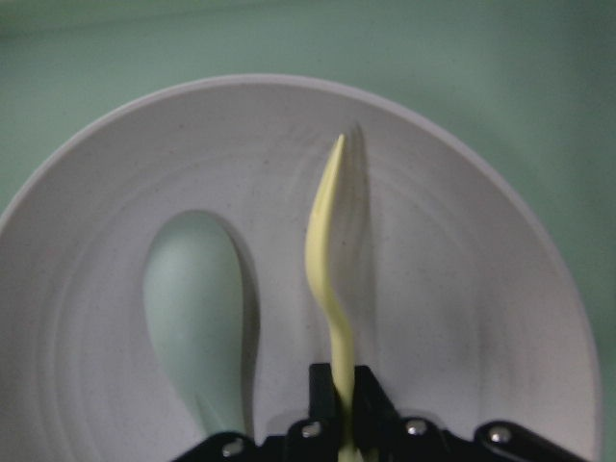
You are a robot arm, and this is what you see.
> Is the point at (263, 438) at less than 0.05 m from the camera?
no
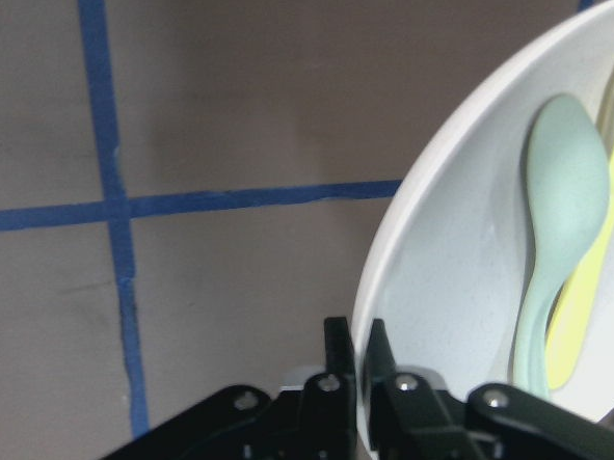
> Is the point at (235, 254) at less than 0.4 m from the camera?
yes
